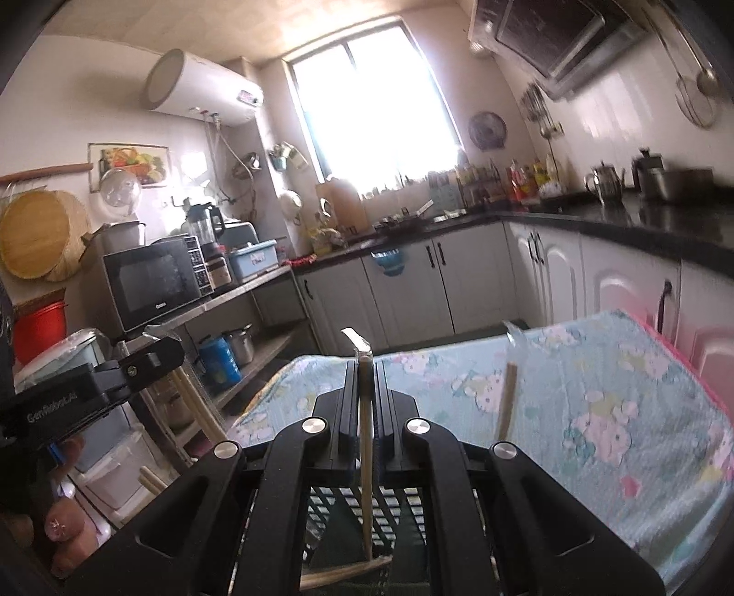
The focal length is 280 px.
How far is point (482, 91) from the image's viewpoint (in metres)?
1.544

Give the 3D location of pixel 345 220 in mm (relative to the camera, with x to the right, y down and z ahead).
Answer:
(-146, -607, 2044)

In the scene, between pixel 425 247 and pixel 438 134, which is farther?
pixel 438 134

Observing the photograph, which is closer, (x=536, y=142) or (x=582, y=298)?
(x=582, y=298)

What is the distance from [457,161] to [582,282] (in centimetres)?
151.6

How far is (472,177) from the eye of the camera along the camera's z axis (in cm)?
172.9

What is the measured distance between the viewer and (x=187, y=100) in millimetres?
1061

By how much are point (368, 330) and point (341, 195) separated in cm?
103.2

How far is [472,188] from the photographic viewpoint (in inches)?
68.53

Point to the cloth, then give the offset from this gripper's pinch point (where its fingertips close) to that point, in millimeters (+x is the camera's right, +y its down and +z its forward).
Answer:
(596,404), offset (293, 93, 119)

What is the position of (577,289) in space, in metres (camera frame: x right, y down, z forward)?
(0.649, -0.039, 0.678)

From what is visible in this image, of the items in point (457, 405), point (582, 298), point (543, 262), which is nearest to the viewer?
point (457, 405)

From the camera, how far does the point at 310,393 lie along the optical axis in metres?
0.525

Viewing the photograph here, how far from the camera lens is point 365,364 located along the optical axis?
115 millimetres

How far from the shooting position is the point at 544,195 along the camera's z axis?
1.329m

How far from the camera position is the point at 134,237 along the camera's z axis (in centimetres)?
71.9

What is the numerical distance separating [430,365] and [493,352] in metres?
0.120

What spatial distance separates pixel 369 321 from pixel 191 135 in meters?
1.757
